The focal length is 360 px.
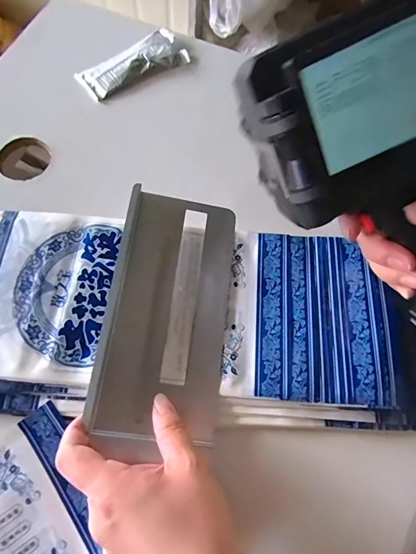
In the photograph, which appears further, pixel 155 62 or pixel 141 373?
pixel 155 62

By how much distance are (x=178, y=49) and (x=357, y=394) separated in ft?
1.444

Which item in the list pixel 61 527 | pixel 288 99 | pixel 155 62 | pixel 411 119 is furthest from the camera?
pixel 155 62

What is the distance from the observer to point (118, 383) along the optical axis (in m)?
0.295

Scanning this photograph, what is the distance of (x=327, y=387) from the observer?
0.292m

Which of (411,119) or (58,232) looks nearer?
(411,119)

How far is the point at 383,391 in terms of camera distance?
0.288 meters

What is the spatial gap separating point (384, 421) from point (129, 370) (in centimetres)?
21.7

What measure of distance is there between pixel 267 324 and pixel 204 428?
10.1 cm

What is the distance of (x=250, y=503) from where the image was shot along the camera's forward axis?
0.916 ft

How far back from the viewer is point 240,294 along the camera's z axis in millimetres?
325

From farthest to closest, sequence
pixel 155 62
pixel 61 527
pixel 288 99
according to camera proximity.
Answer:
1. pixel 155 62
2. pixel 61 527
3. pixel 288 99

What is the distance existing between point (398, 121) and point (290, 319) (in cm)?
17.6

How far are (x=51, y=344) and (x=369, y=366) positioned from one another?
0.262m

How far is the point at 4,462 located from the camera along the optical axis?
27.4 centimetres

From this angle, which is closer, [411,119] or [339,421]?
[411,119]

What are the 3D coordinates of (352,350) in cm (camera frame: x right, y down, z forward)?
(12.2, 6.2, 30.2)

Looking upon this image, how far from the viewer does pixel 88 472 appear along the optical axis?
0.221 meters

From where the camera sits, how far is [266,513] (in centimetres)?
27.8

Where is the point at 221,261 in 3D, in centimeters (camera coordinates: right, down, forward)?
(1.3, -1.4, 33.3)

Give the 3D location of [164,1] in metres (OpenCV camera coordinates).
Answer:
(-0.111, -0.697, 0.902)

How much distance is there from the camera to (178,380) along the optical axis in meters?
0.292

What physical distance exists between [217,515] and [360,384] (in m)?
0.150
